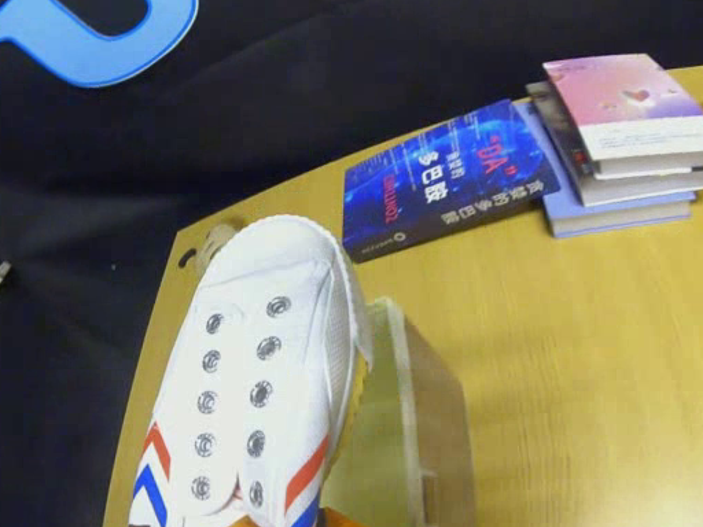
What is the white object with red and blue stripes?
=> It is a shoe.
How far off is the dark blue book located at column 446, row 179 from whoever took this picture? (Unit: millimeters)
=> 509mm.
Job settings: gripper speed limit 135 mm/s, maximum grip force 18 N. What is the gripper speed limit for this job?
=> 135 mm/s.
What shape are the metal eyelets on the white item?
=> The eyelets are round, like small rings.
Check whether the distance from the camera to the wooden tabletop located at column 646, row 426 is below 130mm. Reply YES or NO.
=> NO.
Is the spot at column 72, row 212 further away from the camera than the spot at column 580, row 345? Reply YES or NO.
=> YES.
What's the camera's distance to the spot at column 596, row 111? (Unit: millimeters)
=> 423mm.
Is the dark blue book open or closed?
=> Closed.
